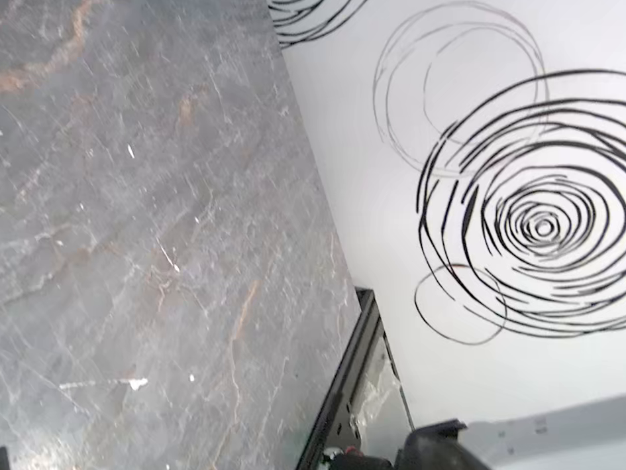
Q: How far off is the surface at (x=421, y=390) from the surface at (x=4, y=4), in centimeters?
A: 73.6 cm
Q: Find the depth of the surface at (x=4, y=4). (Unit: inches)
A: 8.6 in
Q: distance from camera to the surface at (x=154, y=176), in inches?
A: 12.5 in
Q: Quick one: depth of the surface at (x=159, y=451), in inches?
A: 11.3 in
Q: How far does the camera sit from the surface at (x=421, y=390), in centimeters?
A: 77.0 cm
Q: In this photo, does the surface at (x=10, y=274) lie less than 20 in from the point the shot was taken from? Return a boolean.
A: true
